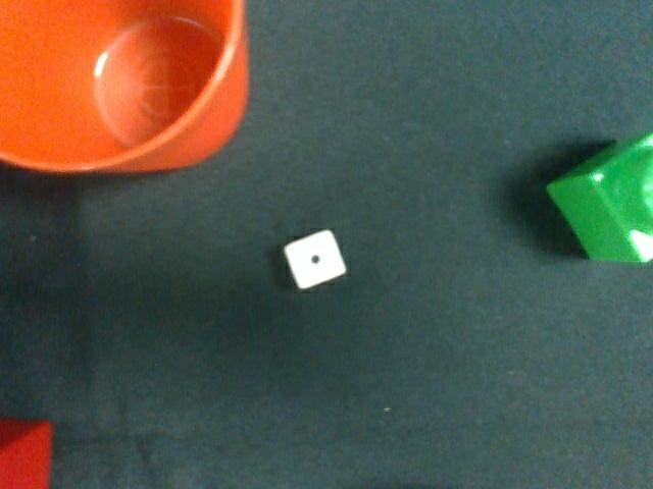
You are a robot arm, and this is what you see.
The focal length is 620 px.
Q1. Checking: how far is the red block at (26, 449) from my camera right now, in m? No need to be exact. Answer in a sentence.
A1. Looking through the camera, the red block at (26, 449) is about 0.21 m away.

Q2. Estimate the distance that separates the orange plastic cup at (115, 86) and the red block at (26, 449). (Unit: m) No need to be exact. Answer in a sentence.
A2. Taking depth into account, the orange plastic cup at (115, 86) and the red block at (26, 449) are 0.13 m apart.

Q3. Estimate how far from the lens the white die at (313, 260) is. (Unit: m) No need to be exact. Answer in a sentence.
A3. The depth at the white die at (313, 260) is 0.21 m.

